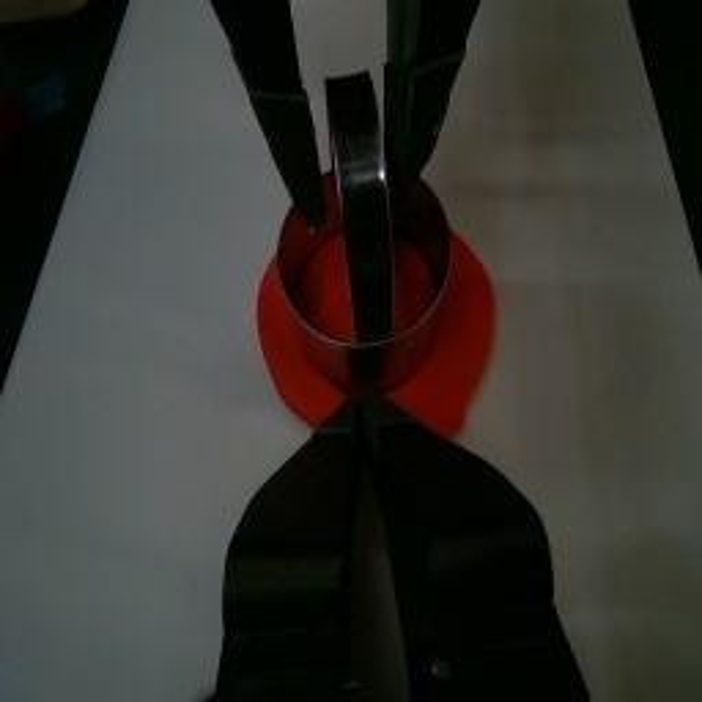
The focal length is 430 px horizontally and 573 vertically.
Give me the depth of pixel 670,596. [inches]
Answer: about 4.9 in
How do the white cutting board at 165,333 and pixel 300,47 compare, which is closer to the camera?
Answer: the white cutting board at 165,333
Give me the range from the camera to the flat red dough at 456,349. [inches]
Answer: about 5.7 in
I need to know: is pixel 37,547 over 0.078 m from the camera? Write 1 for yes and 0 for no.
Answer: 1
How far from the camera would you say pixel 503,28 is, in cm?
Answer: about 20.0 cm
